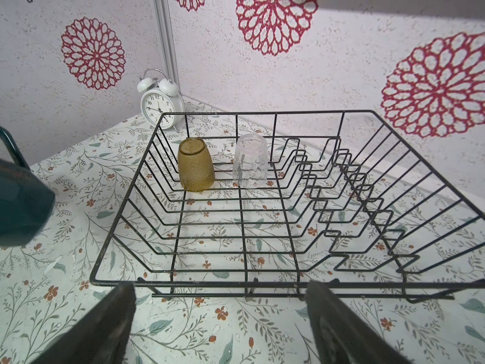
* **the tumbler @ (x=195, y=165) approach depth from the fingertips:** 28.1 cm
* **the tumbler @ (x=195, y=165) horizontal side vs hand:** left
